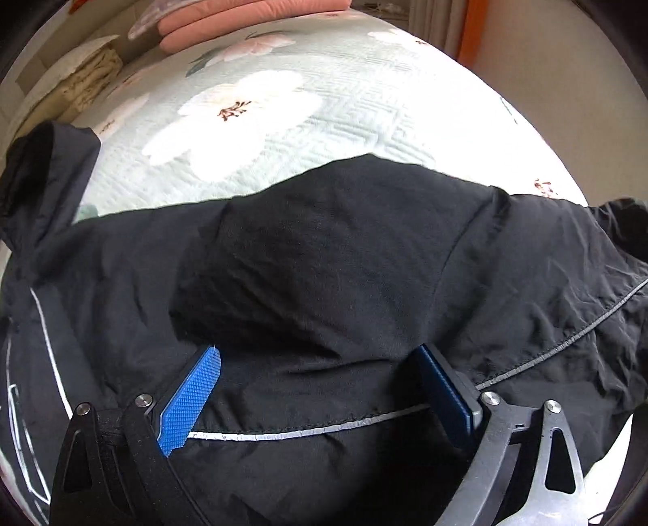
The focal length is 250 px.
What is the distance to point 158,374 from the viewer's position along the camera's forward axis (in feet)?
0.34

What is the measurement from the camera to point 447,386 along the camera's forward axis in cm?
7.8

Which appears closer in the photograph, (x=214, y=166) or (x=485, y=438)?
(x=485, y=438)

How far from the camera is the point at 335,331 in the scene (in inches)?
4.02

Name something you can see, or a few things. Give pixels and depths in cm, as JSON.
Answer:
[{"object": "pale green floral quilt", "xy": [325, 100], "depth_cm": 21.4}, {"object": "black jacket", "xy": [325, 259], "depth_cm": 10.8}]

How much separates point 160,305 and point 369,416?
0.13 metres

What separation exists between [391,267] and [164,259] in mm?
131

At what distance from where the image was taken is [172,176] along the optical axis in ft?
0.63

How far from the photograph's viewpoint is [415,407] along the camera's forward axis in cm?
9.8

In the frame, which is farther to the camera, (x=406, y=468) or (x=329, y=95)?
(x=329, y=95)

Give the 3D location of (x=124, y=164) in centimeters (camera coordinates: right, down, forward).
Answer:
(-23.7, -13.6, 21.5)

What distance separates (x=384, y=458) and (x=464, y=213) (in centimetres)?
12.9

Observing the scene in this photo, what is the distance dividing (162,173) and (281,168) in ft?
0.41

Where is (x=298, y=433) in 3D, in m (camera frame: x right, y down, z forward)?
(-0.009, 0.070, 0.095)

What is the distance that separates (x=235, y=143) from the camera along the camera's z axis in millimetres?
197

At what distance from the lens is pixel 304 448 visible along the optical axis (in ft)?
0.30

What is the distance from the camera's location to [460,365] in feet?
0.33

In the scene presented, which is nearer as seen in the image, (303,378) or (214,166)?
(303,378)
